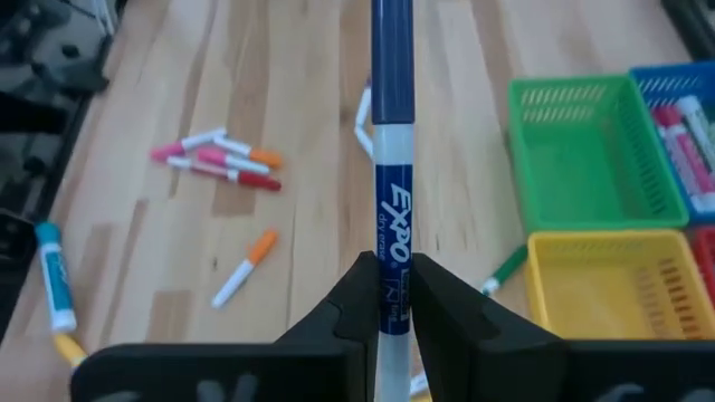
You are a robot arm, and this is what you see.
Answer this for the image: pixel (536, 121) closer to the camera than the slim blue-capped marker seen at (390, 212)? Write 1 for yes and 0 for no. 0
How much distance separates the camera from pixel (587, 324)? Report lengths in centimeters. 29.7
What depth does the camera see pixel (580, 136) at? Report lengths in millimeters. 370
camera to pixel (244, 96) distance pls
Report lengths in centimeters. 43.8
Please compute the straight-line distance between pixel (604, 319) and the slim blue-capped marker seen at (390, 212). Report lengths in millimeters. 299
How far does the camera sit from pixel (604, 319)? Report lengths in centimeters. 29.7
